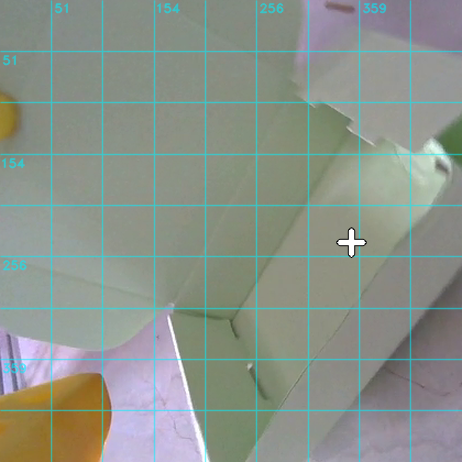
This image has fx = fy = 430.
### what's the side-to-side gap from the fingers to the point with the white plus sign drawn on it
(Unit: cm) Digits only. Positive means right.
2.7

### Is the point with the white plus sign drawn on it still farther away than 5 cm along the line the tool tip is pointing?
yes

